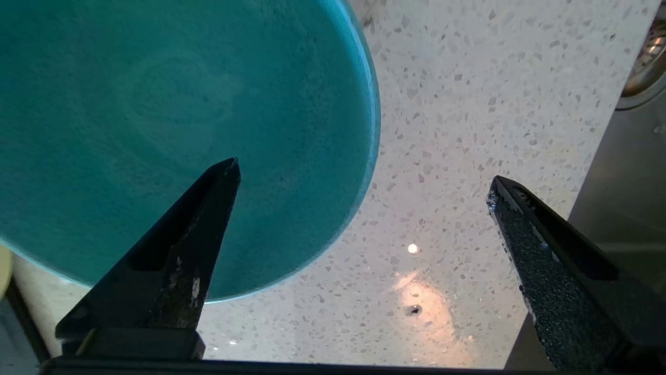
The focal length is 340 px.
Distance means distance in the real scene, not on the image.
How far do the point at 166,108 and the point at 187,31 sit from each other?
30 millimetres

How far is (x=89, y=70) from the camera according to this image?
117mm

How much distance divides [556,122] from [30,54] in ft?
0.710

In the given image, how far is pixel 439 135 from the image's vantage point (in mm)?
157

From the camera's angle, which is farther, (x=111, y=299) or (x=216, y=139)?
(x=216, y=139)

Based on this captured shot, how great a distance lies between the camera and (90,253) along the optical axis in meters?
0.116

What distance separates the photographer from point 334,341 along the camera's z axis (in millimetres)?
201

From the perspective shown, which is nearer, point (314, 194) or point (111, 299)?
point (111, 299)

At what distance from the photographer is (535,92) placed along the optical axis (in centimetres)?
15.8

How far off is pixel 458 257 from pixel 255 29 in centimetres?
15.6

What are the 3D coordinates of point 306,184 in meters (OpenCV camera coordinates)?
(-0.011, -0.002, 0.136)

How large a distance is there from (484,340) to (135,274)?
23.3 cm

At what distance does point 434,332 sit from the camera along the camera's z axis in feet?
0.712

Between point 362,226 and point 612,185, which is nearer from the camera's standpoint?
point 362,226

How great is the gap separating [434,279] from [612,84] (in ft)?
0.441

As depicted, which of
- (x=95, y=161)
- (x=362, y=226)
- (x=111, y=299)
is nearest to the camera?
(x=111, y=299)

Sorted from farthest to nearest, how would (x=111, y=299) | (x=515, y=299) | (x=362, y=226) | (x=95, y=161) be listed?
1. (x=515, y=299)
2. (x=362, y=226)
3. (x=95, y=161)
4. (x=111, y=299)

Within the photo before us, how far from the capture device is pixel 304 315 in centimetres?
18.8

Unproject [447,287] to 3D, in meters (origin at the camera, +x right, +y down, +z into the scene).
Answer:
(0.069, 0.059, 0.202)

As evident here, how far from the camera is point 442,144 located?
160mm

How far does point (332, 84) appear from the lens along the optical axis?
128 mm

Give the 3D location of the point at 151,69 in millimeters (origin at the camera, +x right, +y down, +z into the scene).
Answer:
(-67, -44, 123)

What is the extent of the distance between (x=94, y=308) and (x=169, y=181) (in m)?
0.080
